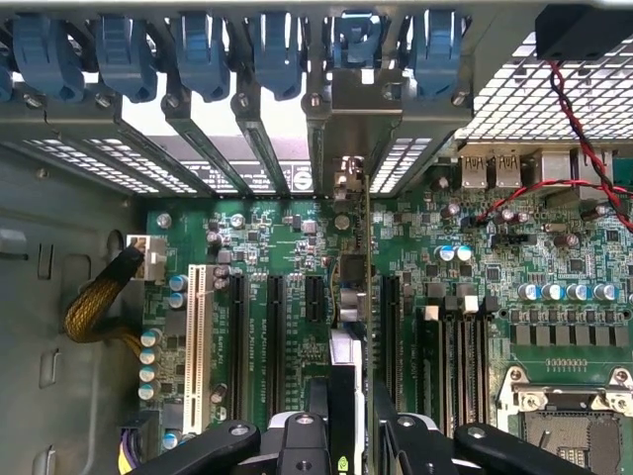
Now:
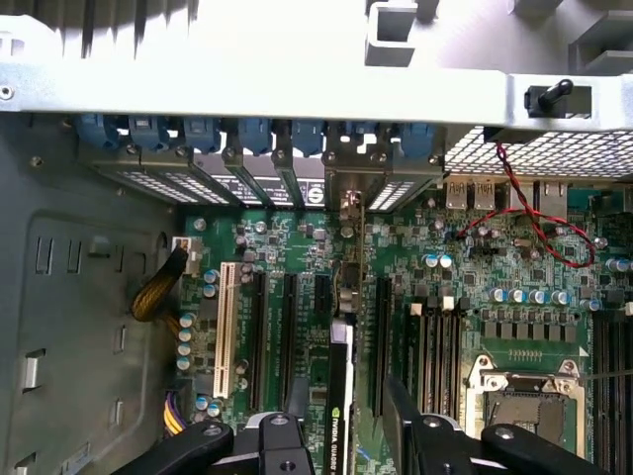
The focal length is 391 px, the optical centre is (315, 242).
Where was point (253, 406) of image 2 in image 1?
hidden
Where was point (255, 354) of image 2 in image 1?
[235, 377]
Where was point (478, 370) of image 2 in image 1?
[509, 385]
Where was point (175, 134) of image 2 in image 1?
[94, 78]
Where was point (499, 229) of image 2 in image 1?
[527, 211]
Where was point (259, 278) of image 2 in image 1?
[237, 282]
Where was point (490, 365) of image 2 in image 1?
[524, 379]
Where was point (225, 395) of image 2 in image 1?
[197, 430]
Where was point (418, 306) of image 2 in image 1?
[434, 309]
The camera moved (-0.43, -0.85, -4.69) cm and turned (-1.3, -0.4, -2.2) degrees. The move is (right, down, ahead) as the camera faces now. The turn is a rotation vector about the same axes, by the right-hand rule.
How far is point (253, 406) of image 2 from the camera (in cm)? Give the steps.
Match in image 1: hidden, so can't triangulate
Depth: about 25.3 cm
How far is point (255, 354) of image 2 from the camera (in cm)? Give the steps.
Match in image 1: (235, 377)
Lens distortion: small
With the camera's turn undone = (235, 377) rotated by (1.3, 0.4, 2.2) degrees = (234, 364)
Shift in x = 234 - 255 = -21 px
Pixels from centre = 234 - 315 = -81 px
Depth = (focal length * move right - pixels from centre * move ahead) / shift = (391 * (-0.43) - (-81) * (-4.69)) / (-21) = (-168.13 - 379.89) / (-21) = -548.02 / (-21) = 26.1 cm
